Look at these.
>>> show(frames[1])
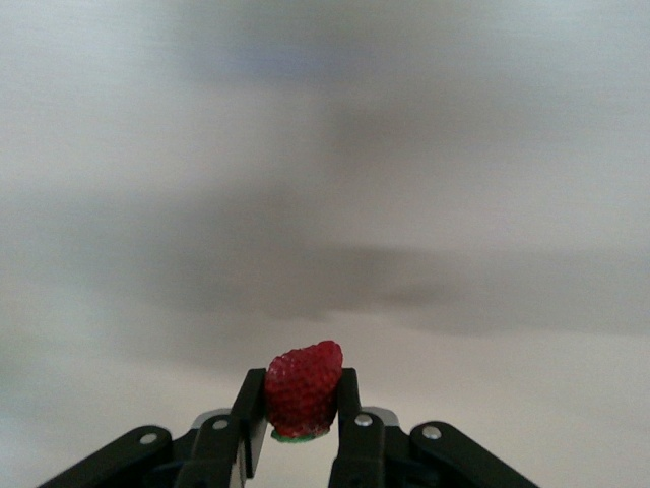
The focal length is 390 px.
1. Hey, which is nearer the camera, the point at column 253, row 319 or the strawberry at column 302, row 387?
The strawberry at column 302, row 387
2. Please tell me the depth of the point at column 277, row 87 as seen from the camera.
163 millimetres
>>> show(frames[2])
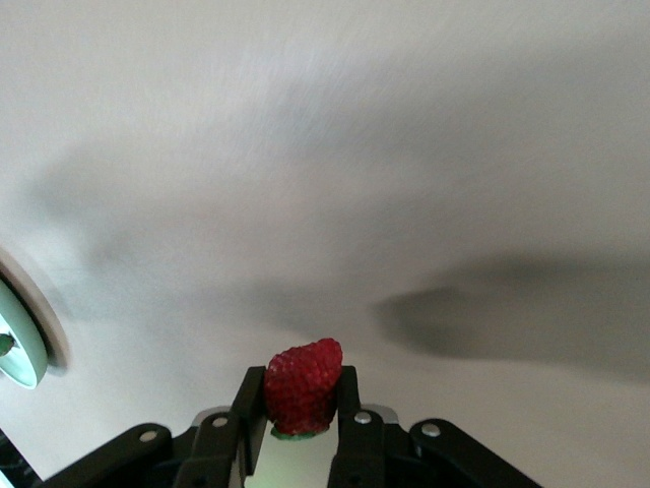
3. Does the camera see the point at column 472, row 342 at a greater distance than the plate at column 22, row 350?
Nope
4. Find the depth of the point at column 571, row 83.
111 millimetres
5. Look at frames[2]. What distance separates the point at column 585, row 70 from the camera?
109 millimetres
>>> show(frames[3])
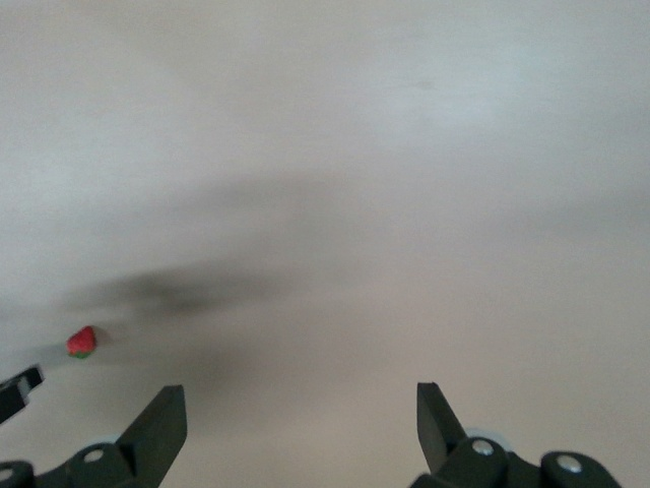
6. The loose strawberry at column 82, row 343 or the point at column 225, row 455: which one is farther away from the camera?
The point at column 225, row 455
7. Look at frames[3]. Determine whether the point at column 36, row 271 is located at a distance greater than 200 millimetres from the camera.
Yep
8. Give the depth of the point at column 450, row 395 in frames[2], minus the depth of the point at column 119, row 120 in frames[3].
-269 millimetres
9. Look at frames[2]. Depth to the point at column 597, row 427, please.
154 millimetres
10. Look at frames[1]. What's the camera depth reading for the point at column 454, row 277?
190 millimetres
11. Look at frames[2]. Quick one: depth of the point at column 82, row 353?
410 millimetres
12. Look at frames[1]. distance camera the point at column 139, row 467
100 millimetres
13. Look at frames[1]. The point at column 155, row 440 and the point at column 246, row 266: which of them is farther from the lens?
The point at column 246, row 266
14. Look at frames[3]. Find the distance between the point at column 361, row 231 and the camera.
481 millimetres
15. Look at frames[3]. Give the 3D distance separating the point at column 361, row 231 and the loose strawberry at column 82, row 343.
376 millimetres
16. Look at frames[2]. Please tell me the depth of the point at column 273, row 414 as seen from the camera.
139 millimetres
